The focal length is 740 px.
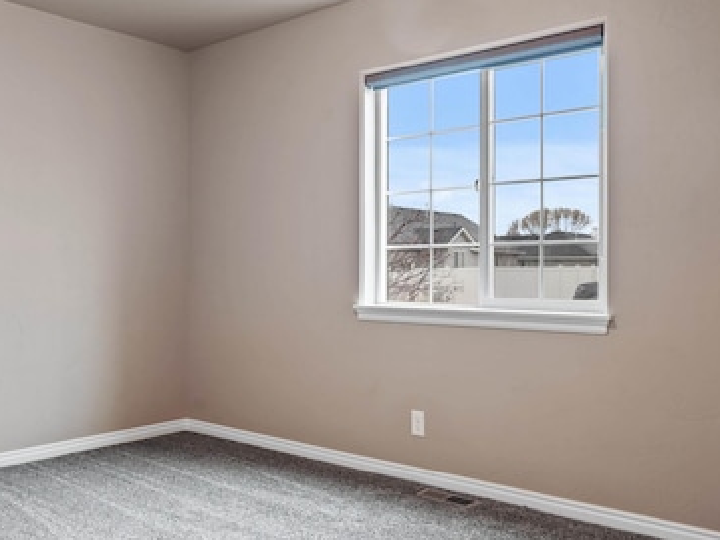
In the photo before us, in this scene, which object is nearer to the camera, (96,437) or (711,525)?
(711,525)

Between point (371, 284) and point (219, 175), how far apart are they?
1.32m

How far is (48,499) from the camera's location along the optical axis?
3180 mm

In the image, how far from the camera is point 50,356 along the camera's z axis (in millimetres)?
3951

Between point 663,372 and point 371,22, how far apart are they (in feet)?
7.16

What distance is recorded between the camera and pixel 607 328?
3.14 meters

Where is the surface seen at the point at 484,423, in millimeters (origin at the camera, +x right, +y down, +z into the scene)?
(565, 710, 3481)

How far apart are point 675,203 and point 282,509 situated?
2032 mm

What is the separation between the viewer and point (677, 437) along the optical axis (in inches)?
118

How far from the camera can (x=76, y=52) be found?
4086 millimetres

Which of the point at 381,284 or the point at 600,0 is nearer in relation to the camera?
the point at 600,0

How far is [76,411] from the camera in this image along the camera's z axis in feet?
13.4

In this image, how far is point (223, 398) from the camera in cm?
455

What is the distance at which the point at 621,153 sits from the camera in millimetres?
3127

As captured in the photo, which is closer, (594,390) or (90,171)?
(594,390)

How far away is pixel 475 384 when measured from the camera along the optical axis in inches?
138

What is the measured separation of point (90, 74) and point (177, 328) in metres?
1.65

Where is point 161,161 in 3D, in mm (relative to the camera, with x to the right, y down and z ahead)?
(-1265, -688, 4581)

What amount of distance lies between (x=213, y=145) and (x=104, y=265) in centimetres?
103

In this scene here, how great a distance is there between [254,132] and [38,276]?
1.51 metres

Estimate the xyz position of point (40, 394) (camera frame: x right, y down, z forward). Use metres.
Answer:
(-1.77, 0.69, 3.90)
